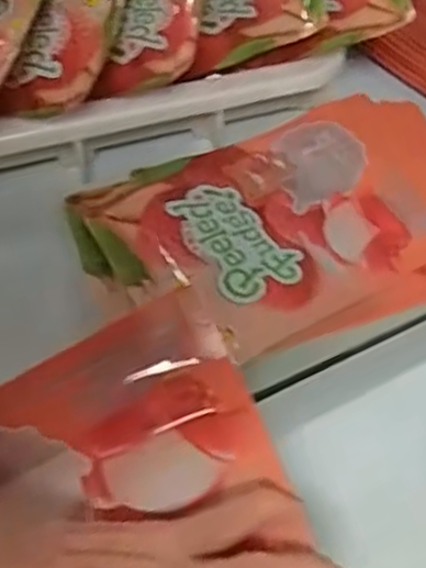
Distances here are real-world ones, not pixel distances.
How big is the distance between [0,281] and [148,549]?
26.0cm

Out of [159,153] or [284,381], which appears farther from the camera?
[159,153]

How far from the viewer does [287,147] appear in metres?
0.55

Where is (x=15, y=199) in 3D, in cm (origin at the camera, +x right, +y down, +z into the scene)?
(-13.9, -6.3, 54.4)

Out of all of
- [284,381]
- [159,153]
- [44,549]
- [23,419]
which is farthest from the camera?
[159,153]

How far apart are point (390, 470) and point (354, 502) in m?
0.03

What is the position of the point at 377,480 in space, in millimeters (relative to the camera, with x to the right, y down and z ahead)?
(95, 110, 432)

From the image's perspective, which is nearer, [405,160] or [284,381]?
[284,381]

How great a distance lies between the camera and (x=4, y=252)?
52.1 centimetres

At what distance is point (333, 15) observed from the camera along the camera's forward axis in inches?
20.39

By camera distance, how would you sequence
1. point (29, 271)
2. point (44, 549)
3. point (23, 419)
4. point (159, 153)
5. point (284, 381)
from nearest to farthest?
point (44, 549), point (23, 419), point (284, 381), point (29, 271), point (159, 153)

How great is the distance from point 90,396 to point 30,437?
0.03 meters

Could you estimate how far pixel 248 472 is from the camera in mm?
340

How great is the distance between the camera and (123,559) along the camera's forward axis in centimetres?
29.7

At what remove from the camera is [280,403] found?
452mm

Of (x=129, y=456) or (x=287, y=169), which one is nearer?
(x=129, y=456)

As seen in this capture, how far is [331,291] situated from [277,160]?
12.8 centimetres

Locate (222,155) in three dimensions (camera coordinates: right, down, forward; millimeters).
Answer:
(7, -96, 544)

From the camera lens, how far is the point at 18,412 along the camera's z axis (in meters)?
0.34

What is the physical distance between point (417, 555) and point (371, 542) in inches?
1.00

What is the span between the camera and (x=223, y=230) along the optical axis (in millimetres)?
492

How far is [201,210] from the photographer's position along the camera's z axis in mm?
500

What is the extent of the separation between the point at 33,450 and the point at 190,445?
0.07 m
